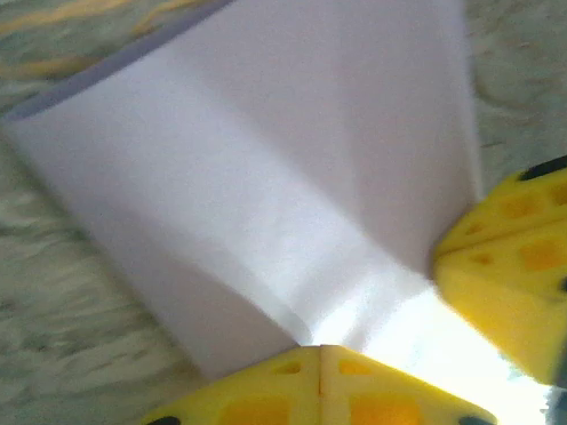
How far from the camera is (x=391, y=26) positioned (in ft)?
0.299

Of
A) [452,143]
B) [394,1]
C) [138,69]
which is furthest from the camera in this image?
[452,143]

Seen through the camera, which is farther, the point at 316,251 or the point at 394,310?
the point at 394,310

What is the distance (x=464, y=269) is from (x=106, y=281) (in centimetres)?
8.8

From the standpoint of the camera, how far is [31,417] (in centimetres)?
6.9

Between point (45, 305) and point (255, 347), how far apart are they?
41 millimetres

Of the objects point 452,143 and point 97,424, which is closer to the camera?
point 97,424

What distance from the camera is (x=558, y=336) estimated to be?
0.332ft

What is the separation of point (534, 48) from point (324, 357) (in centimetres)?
11.6

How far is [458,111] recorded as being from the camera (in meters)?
0.116

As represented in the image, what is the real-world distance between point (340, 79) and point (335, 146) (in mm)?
13

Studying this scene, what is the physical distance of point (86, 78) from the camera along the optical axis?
2.33 inches

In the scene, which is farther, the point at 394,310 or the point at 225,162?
the point at 394,310

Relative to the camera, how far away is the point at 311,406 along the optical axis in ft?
0.222

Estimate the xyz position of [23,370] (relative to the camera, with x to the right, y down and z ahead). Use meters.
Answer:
(-0.037, 0.022, 0.066)

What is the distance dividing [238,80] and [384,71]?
0.037 metres

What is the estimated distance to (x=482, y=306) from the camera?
0.116 m

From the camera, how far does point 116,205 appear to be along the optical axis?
0.066m

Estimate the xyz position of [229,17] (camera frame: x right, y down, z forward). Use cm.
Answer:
(-0.8, -3.0, 6.8)

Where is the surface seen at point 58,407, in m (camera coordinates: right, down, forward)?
(-0.034, 0.030, 0.071)

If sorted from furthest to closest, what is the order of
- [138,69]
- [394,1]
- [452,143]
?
[452,143] → [394,1] → [138,69]

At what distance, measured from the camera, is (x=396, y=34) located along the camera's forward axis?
0.092 metres
